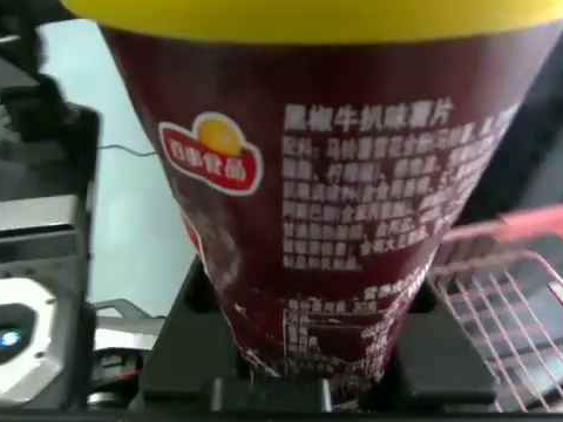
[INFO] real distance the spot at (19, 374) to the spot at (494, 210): 50 cm.
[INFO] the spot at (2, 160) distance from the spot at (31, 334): 28 cm.
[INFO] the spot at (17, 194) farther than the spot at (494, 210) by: 6 cm.
